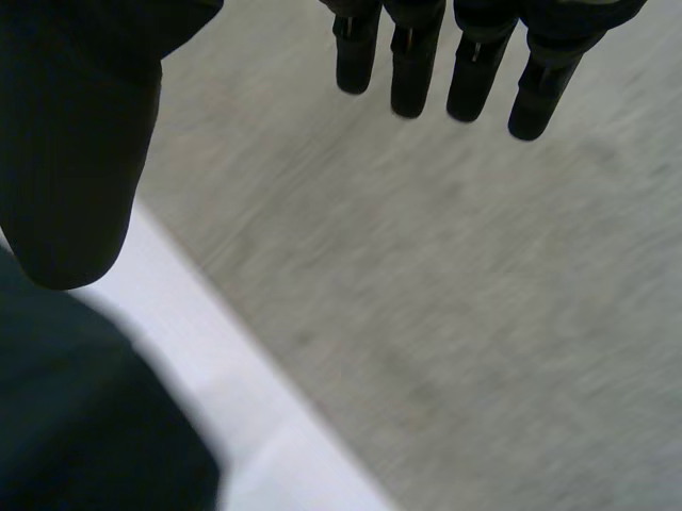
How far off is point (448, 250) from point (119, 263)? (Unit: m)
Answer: 0.48 m
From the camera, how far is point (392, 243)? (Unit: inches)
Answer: 25 in
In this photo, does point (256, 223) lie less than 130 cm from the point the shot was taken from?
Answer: yes
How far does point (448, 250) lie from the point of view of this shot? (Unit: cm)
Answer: 61 cm
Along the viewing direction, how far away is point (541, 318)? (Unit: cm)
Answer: 58 cm
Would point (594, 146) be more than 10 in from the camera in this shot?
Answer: yes
